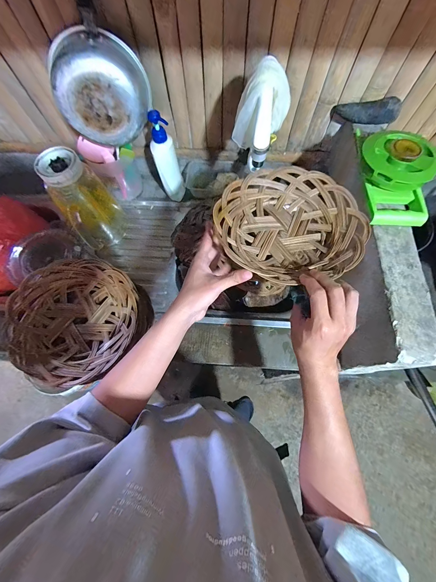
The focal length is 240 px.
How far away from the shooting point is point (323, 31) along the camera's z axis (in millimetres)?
464

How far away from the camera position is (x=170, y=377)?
1.462 meters

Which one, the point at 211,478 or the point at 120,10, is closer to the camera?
the point at 211,478

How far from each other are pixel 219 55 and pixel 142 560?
0.782 meters

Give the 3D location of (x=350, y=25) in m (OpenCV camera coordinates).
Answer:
(0.253, -0.509, 0.455)

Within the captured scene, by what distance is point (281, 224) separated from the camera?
0.420 m

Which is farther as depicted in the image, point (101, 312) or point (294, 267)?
point (101, 312)

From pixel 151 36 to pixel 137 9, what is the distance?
0.041m

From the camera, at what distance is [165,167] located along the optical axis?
0.648 m

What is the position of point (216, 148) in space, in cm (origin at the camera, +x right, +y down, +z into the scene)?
(-0.6, -42.2, 70.4)

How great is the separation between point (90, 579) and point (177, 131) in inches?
32.24

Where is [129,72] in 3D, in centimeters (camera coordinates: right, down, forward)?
(-16.9, -41.9, 45.4)

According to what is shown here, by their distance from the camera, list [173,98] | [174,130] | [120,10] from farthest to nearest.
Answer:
[174,130]
[173,98]
[120,10]

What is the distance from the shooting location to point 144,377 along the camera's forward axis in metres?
0.363

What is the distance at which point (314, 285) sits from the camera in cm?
30.6

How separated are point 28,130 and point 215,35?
0.611 metres

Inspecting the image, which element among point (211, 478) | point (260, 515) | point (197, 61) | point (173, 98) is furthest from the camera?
point (173, 98)

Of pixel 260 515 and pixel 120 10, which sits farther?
pixel 120 10

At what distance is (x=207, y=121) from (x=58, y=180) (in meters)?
0.403

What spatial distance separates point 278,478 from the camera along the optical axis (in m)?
0.359

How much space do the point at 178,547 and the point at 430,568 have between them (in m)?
1.729

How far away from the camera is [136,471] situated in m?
0.252

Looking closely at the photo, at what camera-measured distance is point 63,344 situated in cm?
47.6
